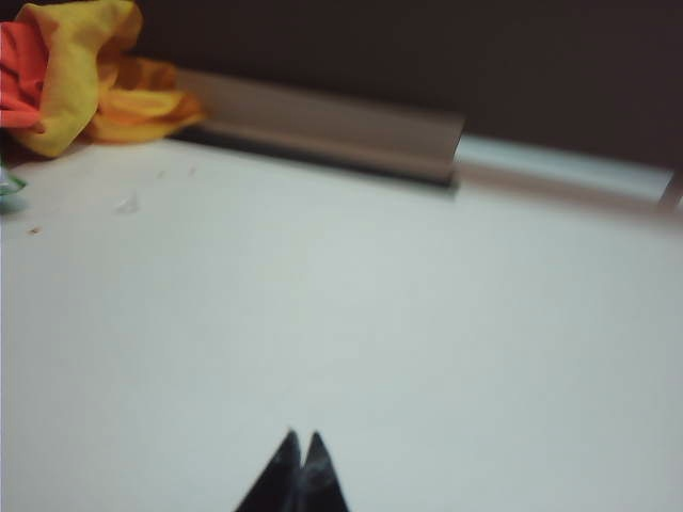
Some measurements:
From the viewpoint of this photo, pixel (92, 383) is 26.6 cm away.
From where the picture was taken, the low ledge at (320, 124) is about 62.9 cm away.
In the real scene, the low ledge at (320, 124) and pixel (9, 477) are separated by 50.7 cm, point to point.
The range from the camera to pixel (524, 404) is 31.0 cm.
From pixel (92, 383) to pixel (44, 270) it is 11.9 cm.
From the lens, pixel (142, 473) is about 22.9 cm away.
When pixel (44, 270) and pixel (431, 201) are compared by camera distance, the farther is pixel (431, 201).
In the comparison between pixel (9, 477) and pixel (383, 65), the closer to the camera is pixel (9, 477).
